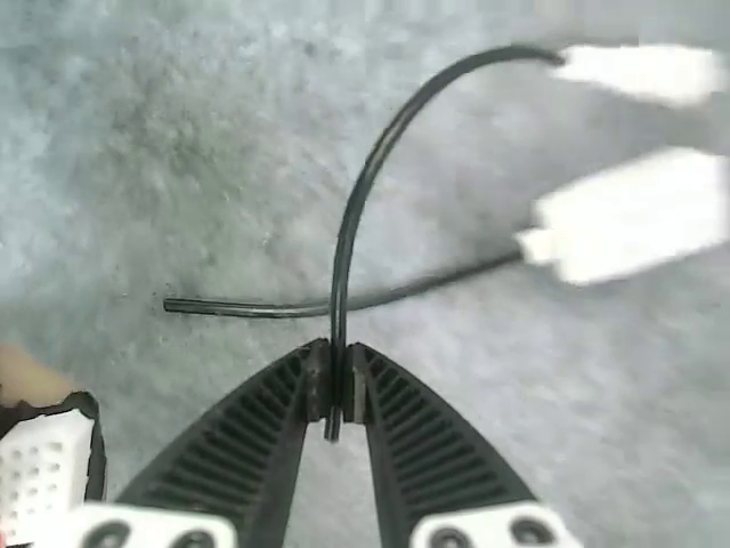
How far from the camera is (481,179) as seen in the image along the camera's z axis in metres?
0.17

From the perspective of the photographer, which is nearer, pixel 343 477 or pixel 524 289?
pixel 524 289

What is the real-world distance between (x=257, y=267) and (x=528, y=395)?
0.381 ft

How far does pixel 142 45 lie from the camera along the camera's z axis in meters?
0.15

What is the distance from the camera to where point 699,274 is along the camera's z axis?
182 millimetres

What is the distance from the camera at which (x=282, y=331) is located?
193 mm

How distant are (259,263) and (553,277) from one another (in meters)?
0.10

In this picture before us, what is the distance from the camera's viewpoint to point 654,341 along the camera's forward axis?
194 mm

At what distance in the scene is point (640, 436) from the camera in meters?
0.21

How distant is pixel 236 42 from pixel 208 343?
0.11m

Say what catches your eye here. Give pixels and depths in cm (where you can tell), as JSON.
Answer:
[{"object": "black cable", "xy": [363, 188]}, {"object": "blurred white plug", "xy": [645, 71], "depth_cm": 15.4}]

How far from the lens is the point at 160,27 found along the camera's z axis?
0.490 ft

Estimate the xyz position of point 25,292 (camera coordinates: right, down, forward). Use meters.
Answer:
(-0.127, 0.007, 0.186)

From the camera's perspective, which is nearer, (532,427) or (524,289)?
(524,289)

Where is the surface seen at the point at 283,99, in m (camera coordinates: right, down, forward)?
(-0.028, -0.054, 0.158)

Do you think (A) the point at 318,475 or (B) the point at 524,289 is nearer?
(B) the point at 524,289

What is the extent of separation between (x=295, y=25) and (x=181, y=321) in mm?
110

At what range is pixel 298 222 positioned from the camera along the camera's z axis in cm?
17.5
